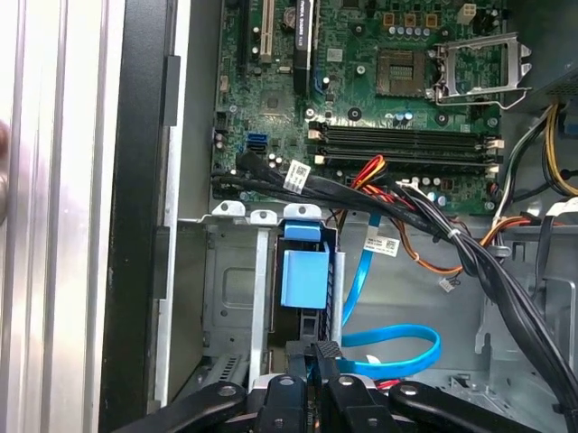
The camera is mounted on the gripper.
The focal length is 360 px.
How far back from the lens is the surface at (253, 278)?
About 319 mm.
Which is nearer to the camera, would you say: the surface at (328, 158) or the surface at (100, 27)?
Closer: the surface at (328, 158)
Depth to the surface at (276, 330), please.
170 mm from the camera.
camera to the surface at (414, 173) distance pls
Estimated at 300 mm.
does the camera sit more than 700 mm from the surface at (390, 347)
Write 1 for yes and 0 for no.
0
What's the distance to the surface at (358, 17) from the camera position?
About 310 mm from the camera.
